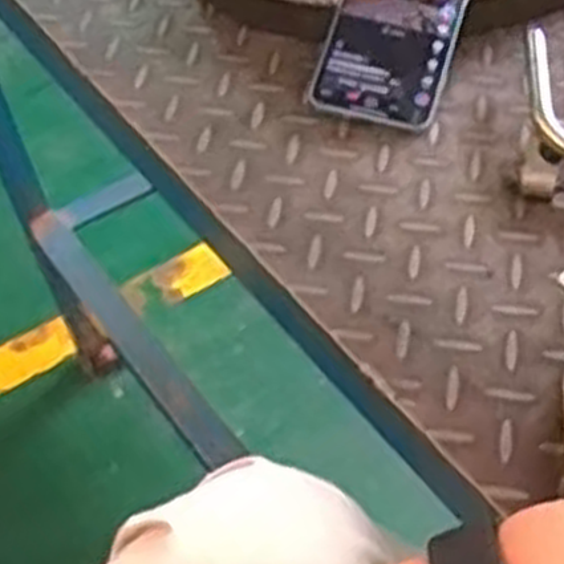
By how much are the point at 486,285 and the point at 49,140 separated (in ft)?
3.991

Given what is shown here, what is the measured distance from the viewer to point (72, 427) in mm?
1328

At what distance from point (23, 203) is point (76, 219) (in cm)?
7.0

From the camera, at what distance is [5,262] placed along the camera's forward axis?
1.478 metres

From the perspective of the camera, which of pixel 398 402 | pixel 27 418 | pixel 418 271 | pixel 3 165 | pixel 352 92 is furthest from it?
pixel 27 418

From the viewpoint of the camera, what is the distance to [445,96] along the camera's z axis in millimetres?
638

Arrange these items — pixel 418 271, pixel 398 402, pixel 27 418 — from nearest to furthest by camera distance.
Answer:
1. pixel 398 402
2. pixel 418 271
3. pixel 27 418

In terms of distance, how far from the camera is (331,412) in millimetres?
1278

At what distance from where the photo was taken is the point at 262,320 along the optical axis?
1361 mm

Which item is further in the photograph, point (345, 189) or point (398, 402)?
point (345, 189)

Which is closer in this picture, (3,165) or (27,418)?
(3,165)

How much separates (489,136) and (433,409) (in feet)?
0.643

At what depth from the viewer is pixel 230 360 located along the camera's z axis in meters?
1.350

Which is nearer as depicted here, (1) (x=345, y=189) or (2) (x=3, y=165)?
(1) (x=345, y=189)

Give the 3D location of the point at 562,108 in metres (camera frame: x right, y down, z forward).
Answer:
(0.169, -0.105, 0.626)

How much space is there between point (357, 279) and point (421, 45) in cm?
16.7

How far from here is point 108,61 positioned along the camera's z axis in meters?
0.699

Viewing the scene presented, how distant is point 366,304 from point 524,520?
247mm

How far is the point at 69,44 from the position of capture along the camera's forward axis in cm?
71.3

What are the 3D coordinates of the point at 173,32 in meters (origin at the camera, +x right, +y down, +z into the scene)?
(-0.070, -0.164, 0.710)

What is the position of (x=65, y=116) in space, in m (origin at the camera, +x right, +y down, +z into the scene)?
(-0.336, -0.261, 1.721)

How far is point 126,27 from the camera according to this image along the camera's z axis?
71.9 centimetres

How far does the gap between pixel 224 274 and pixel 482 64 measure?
2.670 ft
